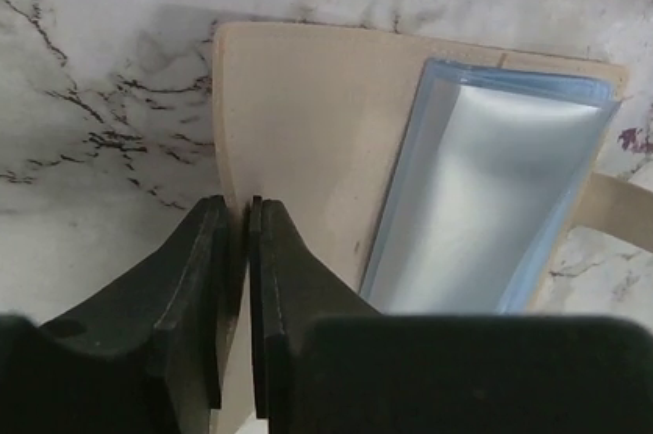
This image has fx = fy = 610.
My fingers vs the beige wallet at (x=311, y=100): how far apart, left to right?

1.8 centimeters to the right or so.

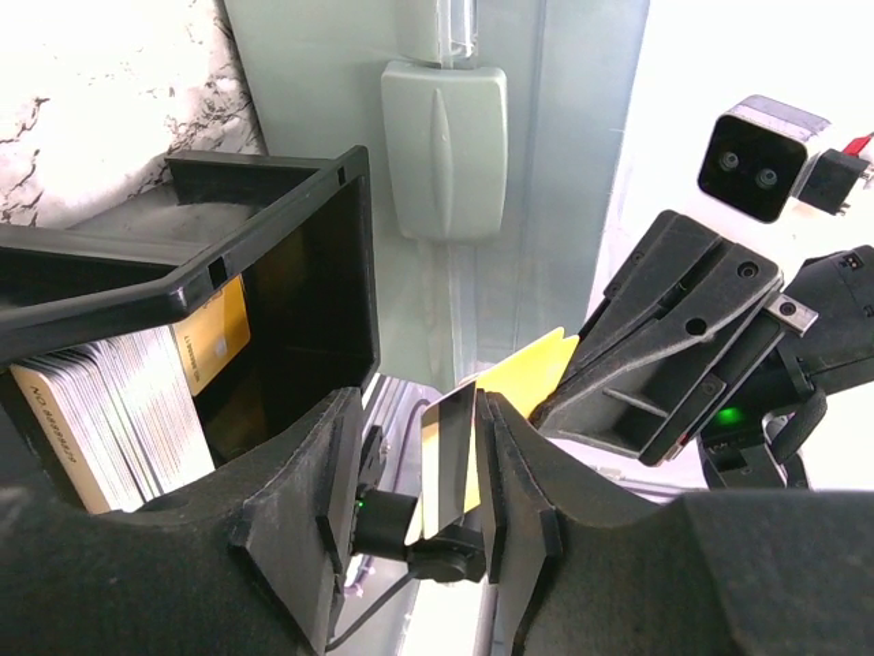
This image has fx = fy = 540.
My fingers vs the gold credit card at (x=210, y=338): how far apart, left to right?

10.2 centimeters to the left or so.

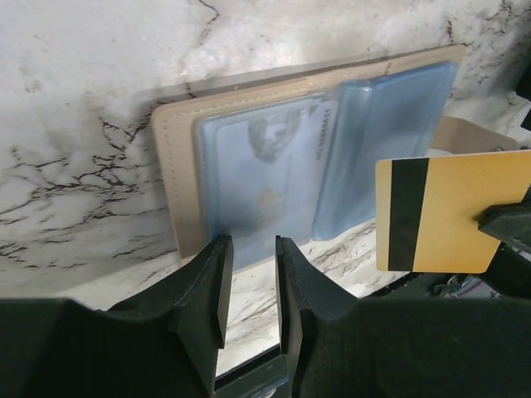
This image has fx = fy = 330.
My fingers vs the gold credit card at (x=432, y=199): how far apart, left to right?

7.4 centimeters to the right or so.

